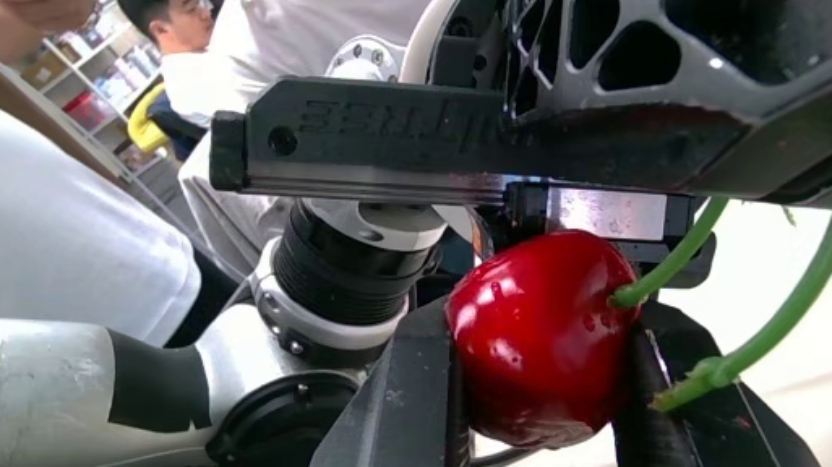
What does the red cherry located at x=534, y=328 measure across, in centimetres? 2.2
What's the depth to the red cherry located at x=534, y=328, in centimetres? 7.5
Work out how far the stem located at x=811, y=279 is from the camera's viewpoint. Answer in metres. 0.061
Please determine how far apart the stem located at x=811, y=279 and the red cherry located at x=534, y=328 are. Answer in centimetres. 3.0
